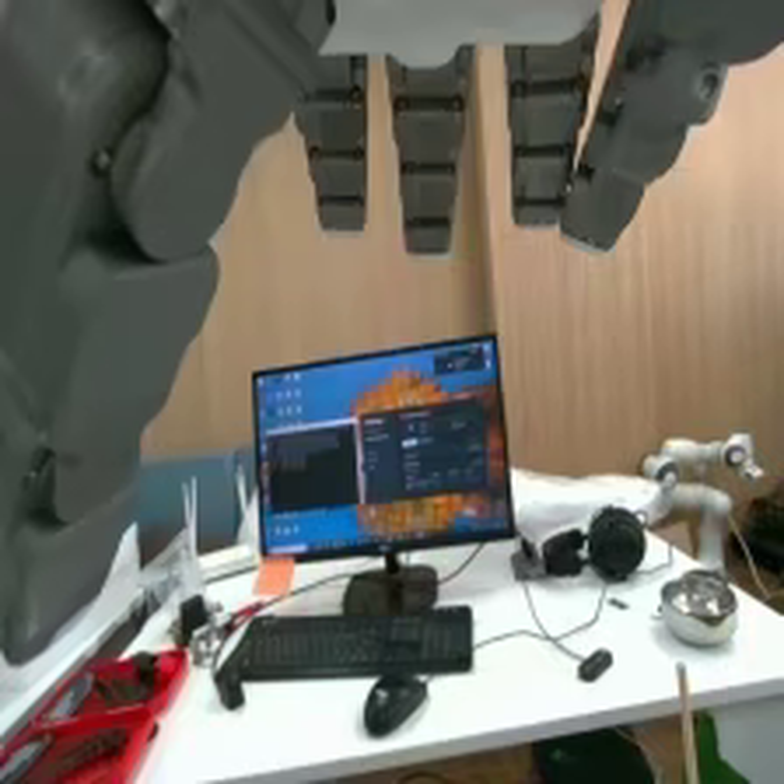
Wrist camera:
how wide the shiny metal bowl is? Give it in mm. It measures about 109mm.
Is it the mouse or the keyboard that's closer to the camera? Closer: the mouse
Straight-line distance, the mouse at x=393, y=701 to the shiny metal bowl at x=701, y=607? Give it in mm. Just about 503mm.
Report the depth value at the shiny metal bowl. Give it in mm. 759mm from the camera.
